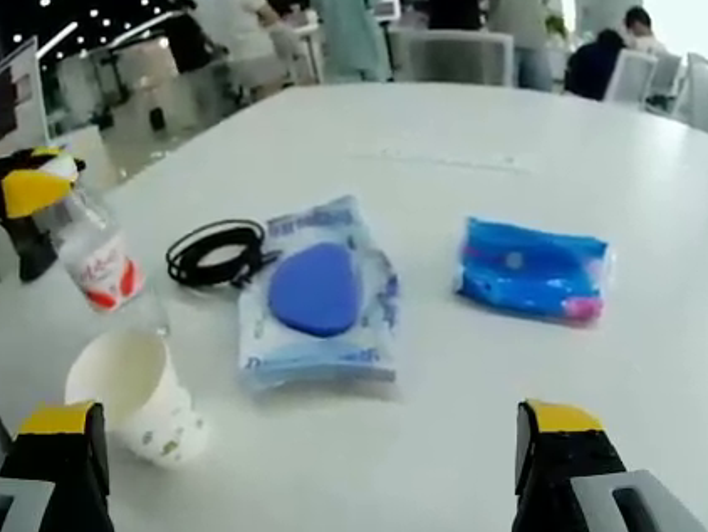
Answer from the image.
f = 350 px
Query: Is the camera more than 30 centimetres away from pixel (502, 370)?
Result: no
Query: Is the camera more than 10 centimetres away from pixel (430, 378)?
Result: yes
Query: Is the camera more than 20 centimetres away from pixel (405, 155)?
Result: yes
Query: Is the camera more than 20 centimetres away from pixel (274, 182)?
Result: yes
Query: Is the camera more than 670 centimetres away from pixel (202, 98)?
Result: no
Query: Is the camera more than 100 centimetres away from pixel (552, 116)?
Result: no
